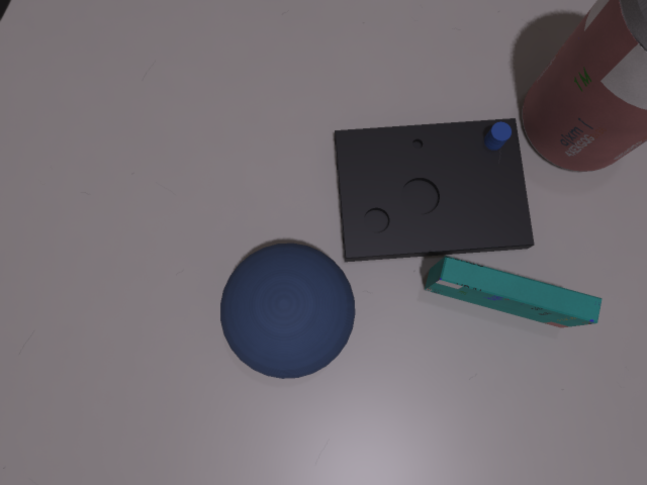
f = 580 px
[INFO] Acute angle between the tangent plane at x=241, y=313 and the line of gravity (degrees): 53°
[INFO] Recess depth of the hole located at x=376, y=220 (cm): 0.5 cm
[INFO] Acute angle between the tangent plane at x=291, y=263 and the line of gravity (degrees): 54°
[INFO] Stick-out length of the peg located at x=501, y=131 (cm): 1.4 cm
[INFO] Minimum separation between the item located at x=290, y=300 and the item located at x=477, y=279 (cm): 4.2 cm
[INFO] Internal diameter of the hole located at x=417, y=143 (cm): 0.6 cm
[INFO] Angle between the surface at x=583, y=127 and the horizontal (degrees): 90°
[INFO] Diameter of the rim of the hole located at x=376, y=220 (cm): 1.4 cm
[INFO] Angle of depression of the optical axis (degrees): 79°
